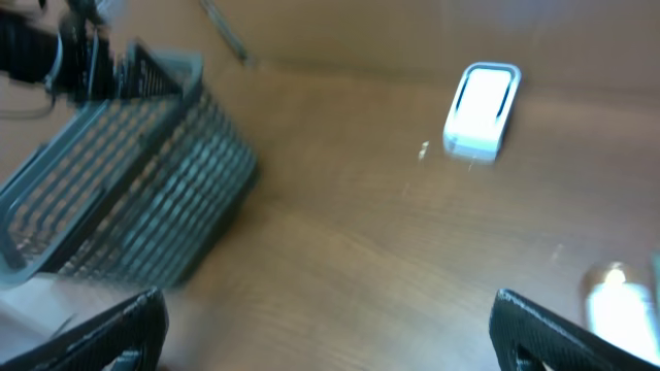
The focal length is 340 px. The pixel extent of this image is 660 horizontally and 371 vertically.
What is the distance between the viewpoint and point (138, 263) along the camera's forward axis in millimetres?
576

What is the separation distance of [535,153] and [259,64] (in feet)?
2.58

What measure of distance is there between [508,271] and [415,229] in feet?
0.48

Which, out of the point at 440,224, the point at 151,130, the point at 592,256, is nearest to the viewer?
the point at 592,256

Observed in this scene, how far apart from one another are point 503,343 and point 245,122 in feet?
2.84

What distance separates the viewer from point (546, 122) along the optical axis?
548mm

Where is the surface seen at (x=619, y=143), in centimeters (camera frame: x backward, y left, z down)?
(-48.5, -42.9, -5.9)

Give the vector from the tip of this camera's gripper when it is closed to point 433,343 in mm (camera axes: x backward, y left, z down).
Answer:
(-360, -146, 184)

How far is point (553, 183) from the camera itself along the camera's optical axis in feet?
1.62

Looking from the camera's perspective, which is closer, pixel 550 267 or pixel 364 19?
pixel 550 267

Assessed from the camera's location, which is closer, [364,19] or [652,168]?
[652,168]

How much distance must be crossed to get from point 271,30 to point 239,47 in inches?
8.42

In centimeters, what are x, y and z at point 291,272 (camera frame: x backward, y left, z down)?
(-60.0, 6.4, 15.9)

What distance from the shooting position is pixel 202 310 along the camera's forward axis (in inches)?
25.13

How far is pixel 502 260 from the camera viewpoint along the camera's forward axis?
18.55 inches

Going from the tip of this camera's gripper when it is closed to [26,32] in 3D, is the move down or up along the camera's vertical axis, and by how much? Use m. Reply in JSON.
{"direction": "up", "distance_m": 0.179}

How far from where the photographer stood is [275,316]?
56.9 cm

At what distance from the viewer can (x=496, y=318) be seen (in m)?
0.09

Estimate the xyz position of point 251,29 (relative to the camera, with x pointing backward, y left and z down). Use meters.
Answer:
(-0.940, 0.214, -0.437)

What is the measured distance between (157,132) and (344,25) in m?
0.46

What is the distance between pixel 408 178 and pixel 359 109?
21.9 centimetres

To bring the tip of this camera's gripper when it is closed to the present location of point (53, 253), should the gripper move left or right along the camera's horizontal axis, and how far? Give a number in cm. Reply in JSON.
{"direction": "left", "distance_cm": 36.1}

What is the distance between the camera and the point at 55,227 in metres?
0.64

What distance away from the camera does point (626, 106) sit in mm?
508

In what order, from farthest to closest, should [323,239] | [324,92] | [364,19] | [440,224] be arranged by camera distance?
1. [324,92]
2. [364,19]
3. [323,239]
4. [440,224]

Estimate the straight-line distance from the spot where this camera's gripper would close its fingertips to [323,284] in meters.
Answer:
0.49

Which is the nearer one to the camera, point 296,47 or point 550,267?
point 550,267
